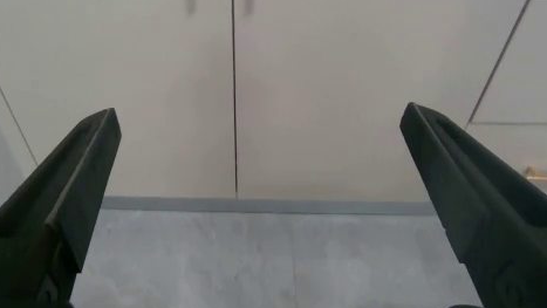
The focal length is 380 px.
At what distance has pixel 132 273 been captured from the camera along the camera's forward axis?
2.509ft

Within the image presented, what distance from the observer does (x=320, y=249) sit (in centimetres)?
84.2

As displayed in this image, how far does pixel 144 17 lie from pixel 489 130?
60.3 centimetres

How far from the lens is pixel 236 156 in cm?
71.6

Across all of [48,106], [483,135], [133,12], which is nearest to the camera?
[133,12]

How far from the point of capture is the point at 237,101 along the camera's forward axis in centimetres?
62.8

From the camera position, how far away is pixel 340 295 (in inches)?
30.43

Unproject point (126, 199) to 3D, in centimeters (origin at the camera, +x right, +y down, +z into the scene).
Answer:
(-33.6, 10.6, 84.8)

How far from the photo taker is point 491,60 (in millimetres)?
599

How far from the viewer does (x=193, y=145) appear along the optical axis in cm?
69.1

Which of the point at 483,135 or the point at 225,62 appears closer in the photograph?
the point at 225,62

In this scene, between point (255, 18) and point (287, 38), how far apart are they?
0.057m

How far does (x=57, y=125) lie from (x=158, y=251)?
0.335m

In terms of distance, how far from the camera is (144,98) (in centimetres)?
61.4

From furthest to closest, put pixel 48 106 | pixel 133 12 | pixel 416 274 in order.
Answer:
1. pixel 416 274
2. pixel 48 106
3. pixel 133 12

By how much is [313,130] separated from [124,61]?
0.336 m

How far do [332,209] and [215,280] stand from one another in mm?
307

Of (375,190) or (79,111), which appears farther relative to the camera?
(375,190)

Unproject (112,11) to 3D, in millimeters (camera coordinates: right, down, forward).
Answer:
(-230, -203, 511)

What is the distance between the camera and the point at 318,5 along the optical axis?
1.717 feet

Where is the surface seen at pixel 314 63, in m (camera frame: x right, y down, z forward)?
(0.061, -0.138, 0.587)

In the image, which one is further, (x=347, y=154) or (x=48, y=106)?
(x=347, y=154)

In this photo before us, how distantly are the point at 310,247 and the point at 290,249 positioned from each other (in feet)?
0.142
